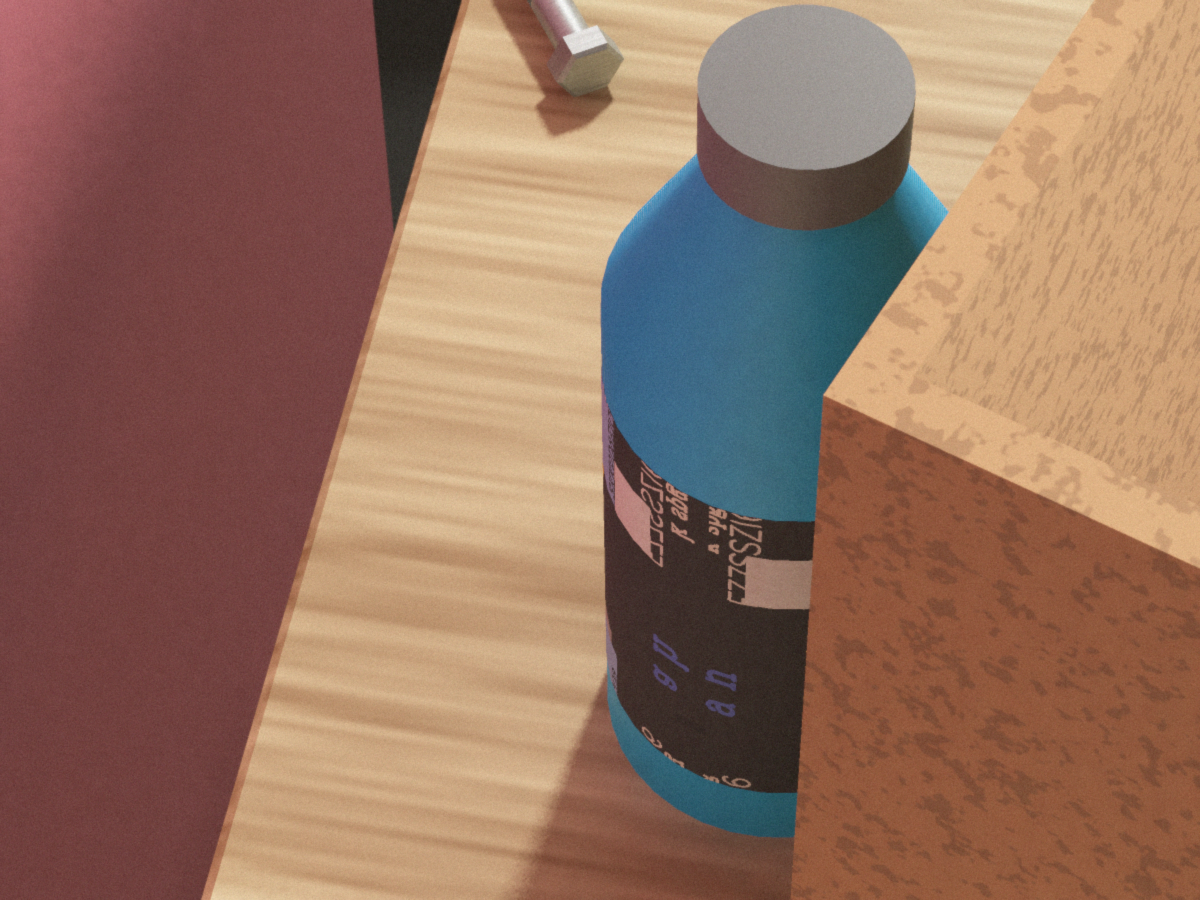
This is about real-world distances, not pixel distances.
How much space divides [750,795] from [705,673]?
0.035 m

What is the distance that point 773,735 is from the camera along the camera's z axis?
1.919 ft

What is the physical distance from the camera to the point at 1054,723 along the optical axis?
41.7 cm

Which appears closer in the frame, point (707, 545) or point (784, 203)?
point (784, 203)

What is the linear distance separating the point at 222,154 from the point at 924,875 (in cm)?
39.0

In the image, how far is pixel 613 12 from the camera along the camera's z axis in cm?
72.0

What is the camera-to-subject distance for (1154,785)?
415 mm

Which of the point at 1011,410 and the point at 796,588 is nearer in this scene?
the point at 1011,410

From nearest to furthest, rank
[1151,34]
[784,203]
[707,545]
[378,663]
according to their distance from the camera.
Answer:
[1151,34] < [784,203] < [707,545] < [378,663]

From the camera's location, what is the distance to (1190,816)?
416 mm

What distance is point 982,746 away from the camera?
42.9 centimetres

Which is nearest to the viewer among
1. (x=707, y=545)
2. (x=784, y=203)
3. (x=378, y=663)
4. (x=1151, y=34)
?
(x=1151, y=34)

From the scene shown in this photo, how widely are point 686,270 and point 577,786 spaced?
0.430 ft

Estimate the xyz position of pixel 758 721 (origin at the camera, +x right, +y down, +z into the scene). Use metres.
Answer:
(0.025, 0.043, 0.582)

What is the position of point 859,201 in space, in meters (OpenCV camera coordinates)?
(0.036, -0.034, 0.499)

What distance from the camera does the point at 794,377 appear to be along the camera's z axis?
51.6 cm

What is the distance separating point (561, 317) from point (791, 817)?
0.117 m

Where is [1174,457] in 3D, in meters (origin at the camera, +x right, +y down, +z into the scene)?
(0.089, 0.001, 0.562)

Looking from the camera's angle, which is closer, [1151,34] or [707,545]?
[1151,34]

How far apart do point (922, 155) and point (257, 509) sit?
261 millimetres

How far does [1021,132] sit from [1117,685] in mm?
64

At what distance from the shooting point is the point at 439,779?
619mm

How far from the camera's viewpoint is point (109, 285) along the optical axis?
2.399 ft
